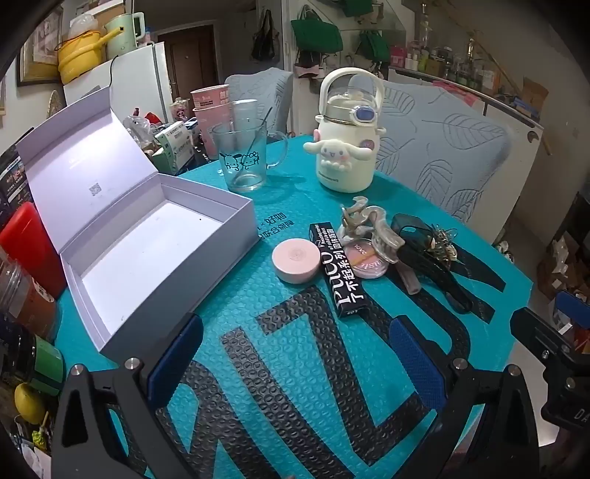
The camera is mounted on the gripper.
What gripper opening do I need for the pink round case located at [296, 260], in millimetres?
48

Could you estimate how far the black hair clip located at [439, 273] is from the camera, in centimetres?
21.0

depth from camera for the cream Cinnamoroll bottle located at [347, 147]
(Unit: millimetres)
272

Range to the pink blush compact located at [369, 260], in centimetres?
23.6

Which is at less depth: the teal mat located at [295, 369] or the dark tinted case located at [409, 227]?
teal mat

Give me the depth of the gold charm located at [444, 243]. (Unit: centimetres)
23.0

